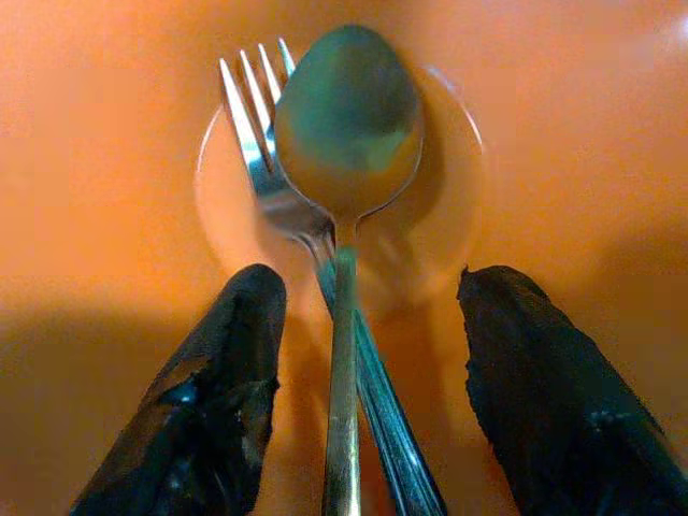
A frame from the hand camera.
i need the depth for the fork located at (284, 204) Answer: Roughly 127 mm.
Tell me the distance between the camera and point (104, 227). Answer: Roughly 117 mm.
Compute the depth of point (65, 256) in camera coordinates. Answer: Roughly 111 mm.
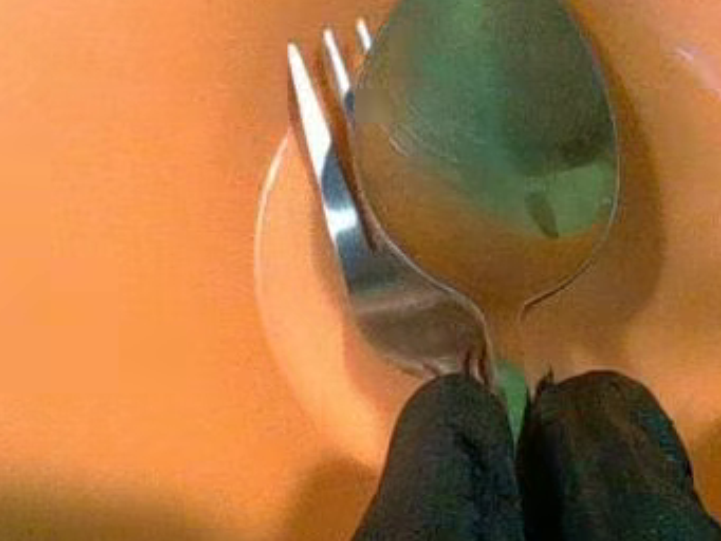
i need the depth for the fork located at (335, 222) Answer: Roughly 133 mm.
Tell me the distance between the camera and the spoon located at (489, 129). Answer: Roughly 120 mm.
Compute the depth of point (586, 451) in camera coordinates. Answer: Roughly 76 mm.
